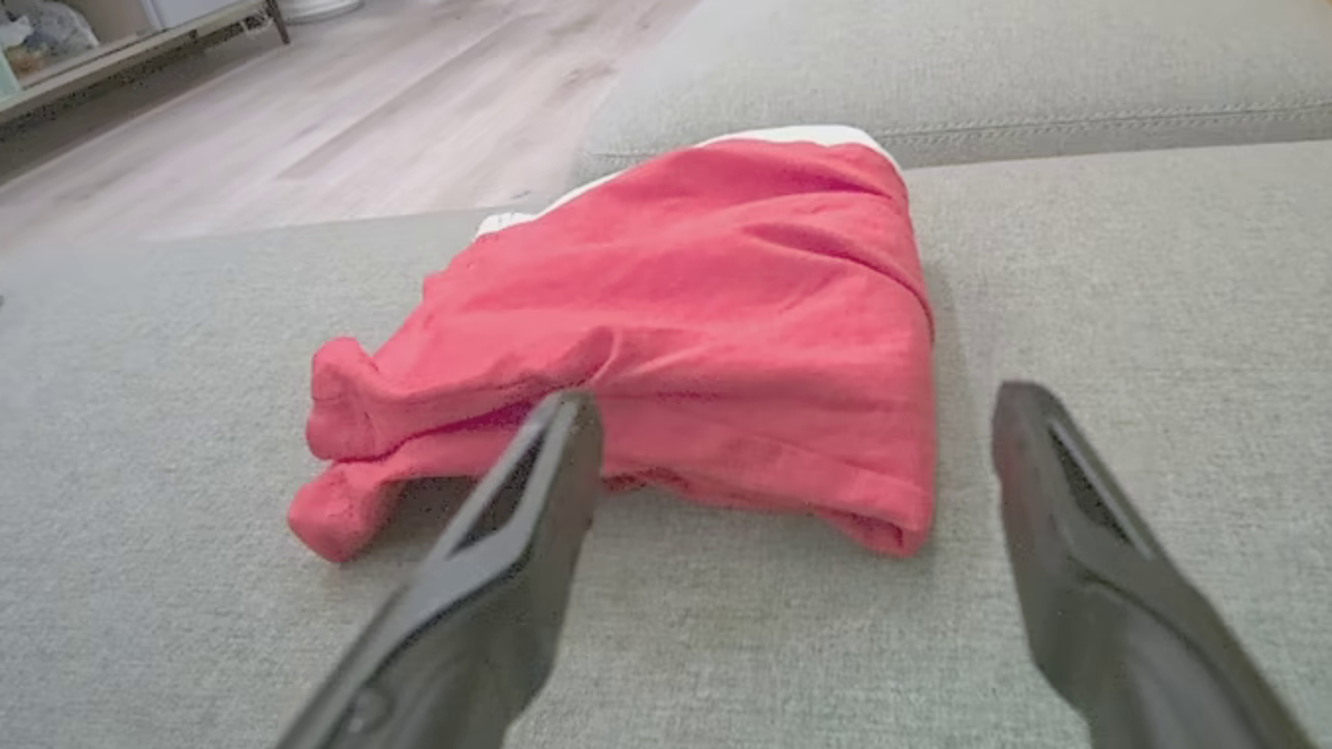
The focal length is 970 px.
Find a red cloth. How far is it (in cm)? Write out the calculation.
Pixel: (698, 294)
Endpoints: (320, 352), (929, 345)
Size in pixels = √((929 − 320)² + (352 − 345)²) = 609 px
True size ≈ 15.2 cm
Distance from the camera = focal length × true size / size in pixels = 970 × 15.2 / 609 = 24.2 cm
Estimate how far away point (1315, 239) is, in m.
0.323
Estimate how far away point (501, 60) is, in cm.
233.7
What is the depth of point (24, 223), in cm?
181.1
